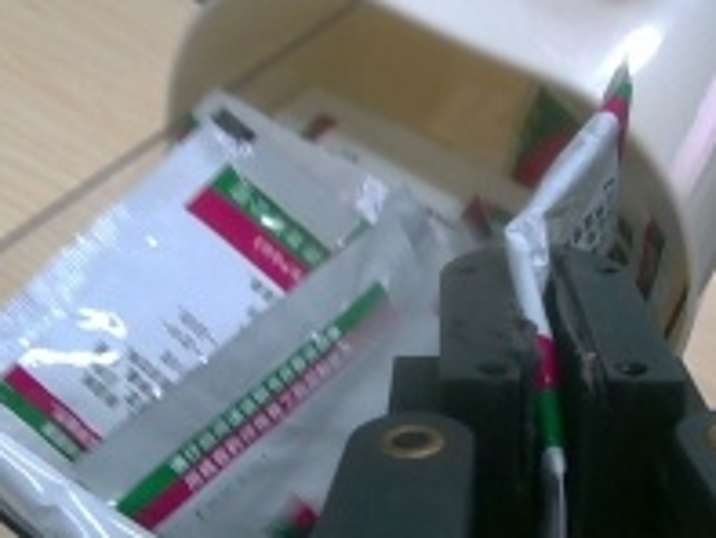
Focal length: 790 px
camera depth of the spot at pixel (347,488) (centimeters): 6.6
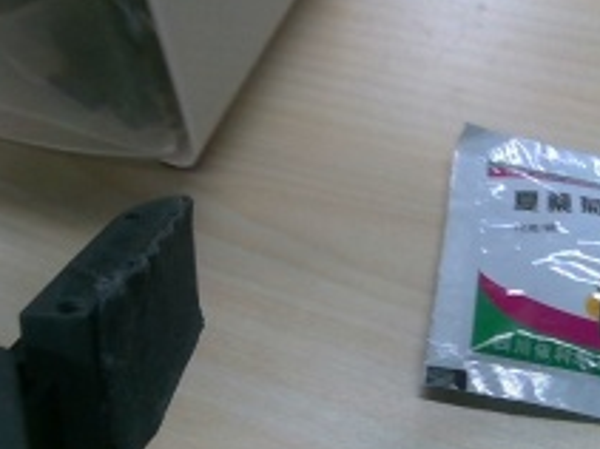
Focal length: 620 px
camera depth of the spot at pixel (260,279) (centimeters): 17.8
